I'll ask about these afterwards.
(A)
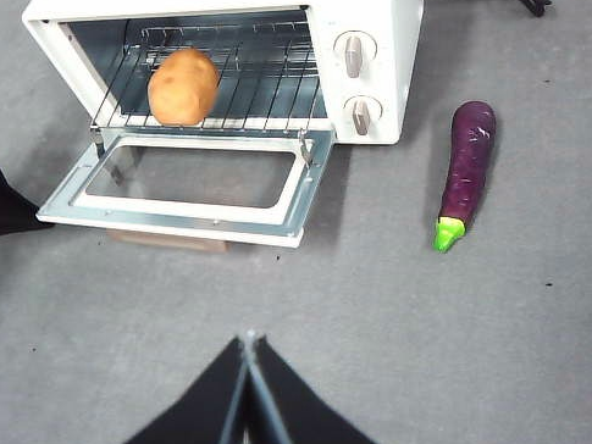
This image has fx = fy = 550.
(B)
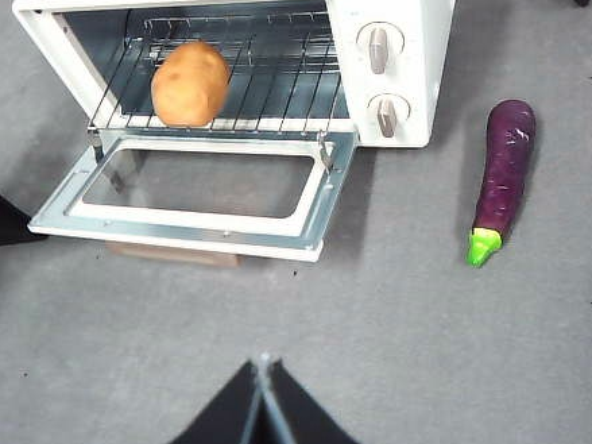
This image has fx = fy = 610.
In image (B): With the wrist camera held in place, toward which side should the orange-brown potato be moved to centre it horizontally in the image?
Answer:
right
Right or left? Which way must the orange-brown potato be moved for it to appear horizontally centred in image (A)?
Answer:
right
